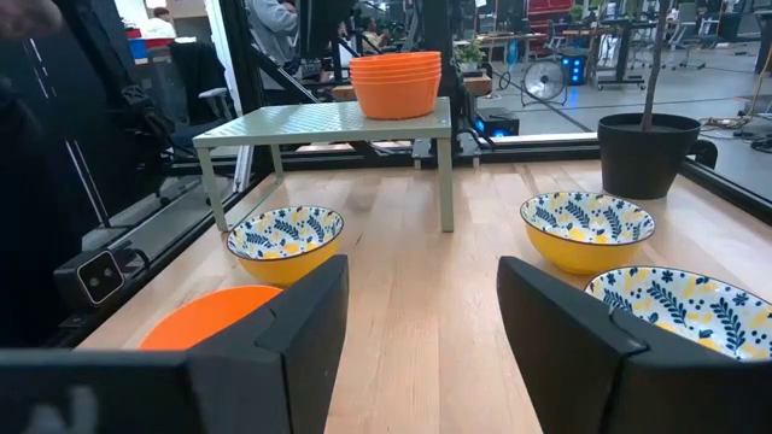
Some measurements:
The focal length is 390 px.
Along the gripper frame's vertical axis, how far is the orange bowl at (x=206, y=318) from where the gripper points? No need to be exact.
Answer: down 5 inches
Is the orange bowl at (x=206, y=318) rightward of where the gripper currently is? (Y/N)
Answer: N
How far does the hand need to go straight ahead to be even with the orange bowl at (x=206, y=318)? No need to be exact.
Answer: 7 inches
